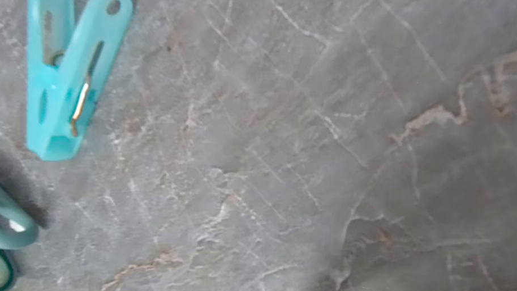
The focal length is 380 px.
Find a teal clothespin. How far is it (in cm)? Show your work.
Position in the image: (72, 51)
Opposite edges: (28, 57), (115, 58)
Size in pixels = √((115 − 28)² + (58 − 57)²) = 87 px
Actual size ≈ 2.6 cm
Distance from the camera = focal length × actual size ÷ size in pixels = 380 × 2.6 ÷ 87 = 11.4 cm
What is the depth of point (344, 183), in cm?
9.5
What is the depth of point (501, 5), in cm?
7.6
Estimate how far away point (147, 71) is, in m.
0.114
